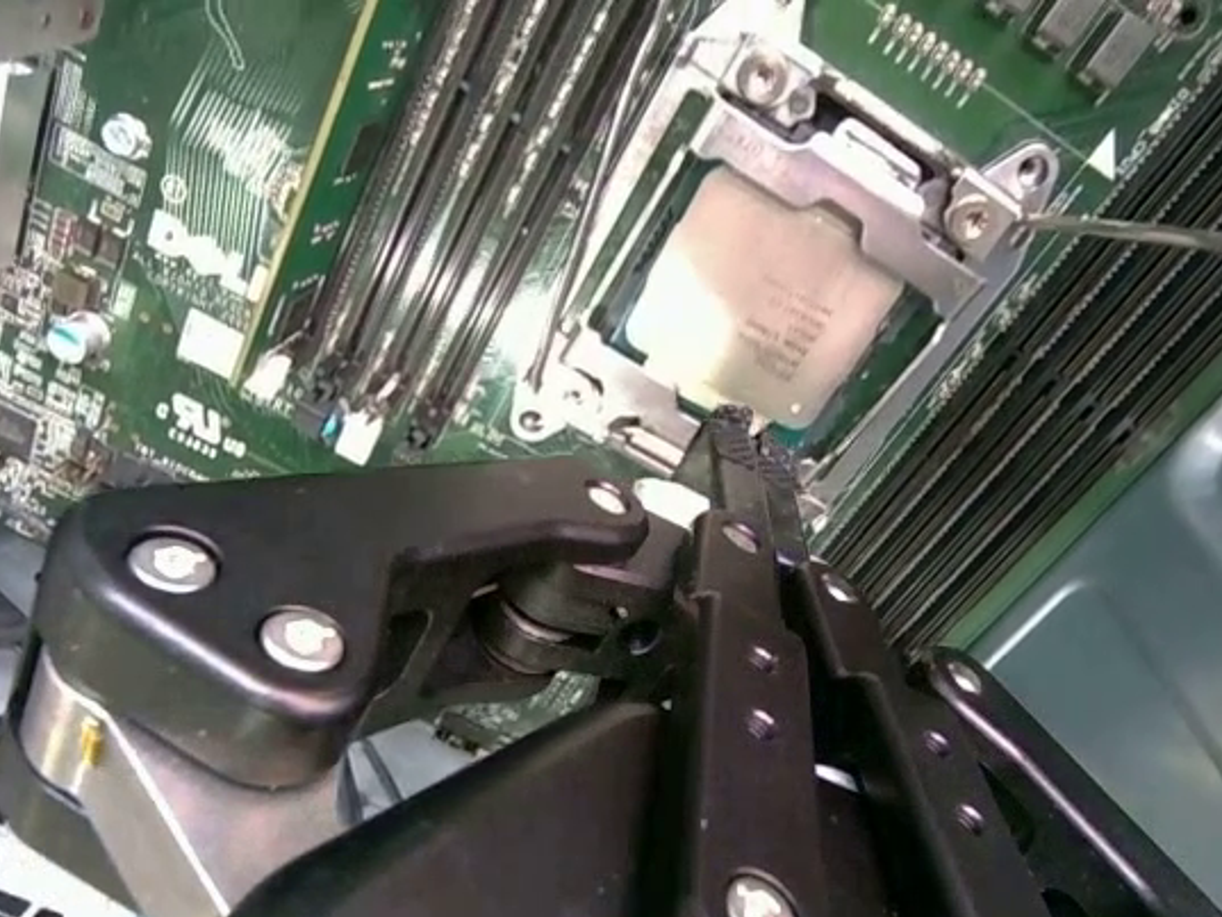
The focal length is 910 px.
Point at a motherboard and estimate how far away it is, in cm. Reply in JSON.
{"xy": [258, 237], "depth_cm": 17.9}
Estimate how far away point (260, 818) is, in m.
0.067
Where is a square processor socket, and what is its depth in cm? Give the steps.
Location: (763, 306)
Opposite edges: (703, 405), (818, 207)
Apparent size = sqrt((818 - 703)^2 + (405 - 207)^2) = 229 px
Real size: about 4.4 cm
Distance = focal length * real size / apparent size = 910 * 4.4 / 229 = 17.5 cm
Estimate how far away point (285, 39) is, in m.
0.160
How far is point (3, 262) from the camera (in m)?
0.181
